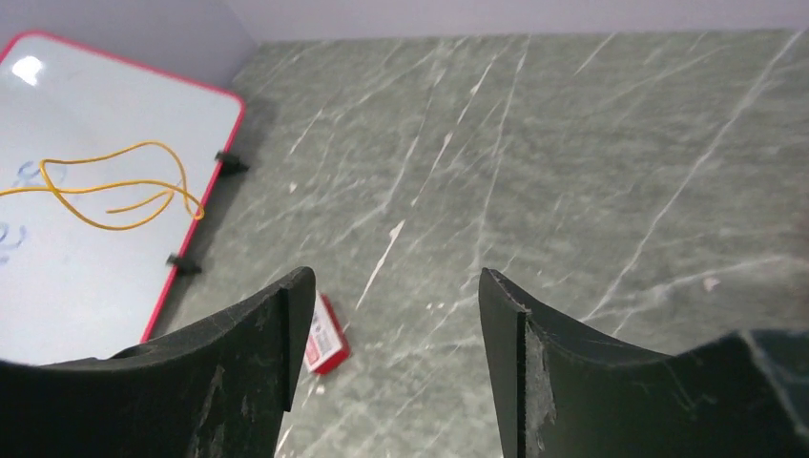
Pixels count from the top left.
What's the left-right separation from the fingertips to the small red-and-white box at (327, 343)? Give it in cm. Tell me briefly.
Estimate: 6.9 centimeters to the left.
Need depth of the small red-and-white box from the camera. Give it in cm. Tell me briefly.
Close to 36.6 centimeters.
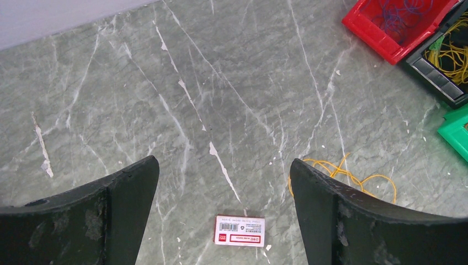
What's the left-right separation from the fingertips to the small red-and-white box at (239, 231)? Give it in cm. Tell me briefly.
Estimate: 1.5 centimeters to the right.
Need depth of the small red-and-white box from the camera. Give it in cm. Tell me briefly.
Close to 32.9 centimeters.
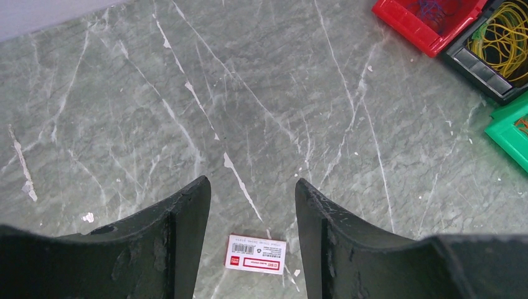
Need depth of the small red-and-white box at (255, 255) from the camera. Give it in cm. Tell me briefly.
Close to 31.5 centimeters.
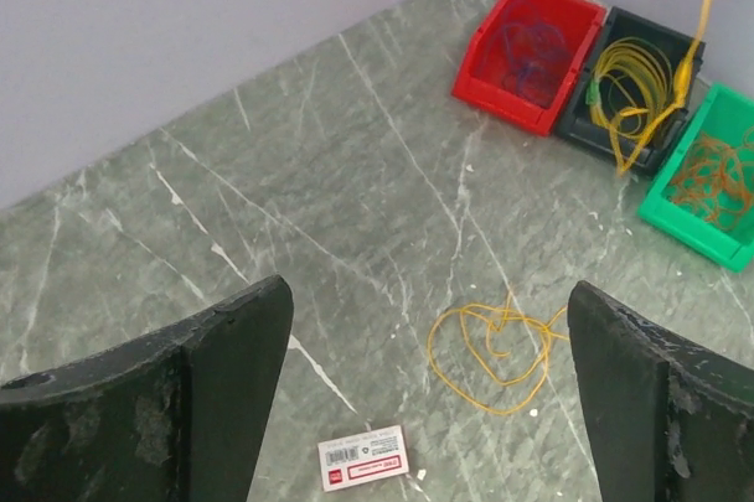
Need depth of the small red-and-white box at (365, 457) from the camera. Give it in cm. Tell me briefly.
Close to 43.3 centimeters.
